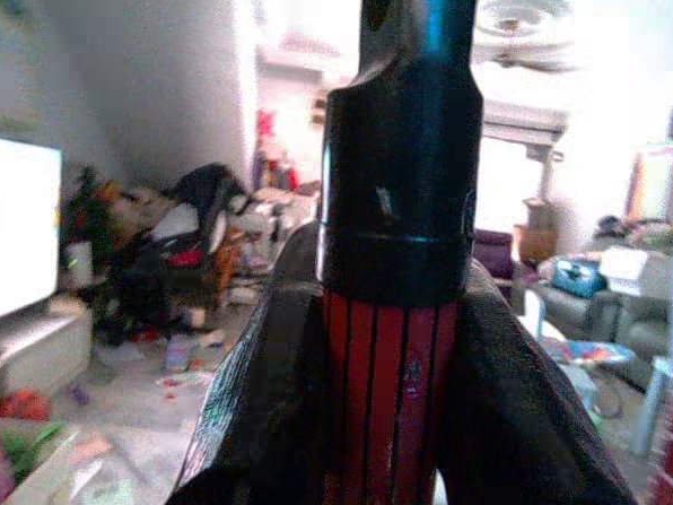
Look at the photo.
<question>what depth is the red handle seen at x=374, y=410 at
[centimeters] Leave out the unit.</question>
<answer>6.4</answer>
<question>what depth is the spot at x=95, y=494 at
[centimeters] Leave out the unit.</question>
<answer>116.7</answer>
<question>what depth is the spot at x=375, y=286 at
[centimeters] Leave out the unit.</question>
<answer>6.1</answer>
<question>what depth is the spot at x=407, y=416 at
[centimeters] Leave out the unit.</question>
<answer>6.4</answer>
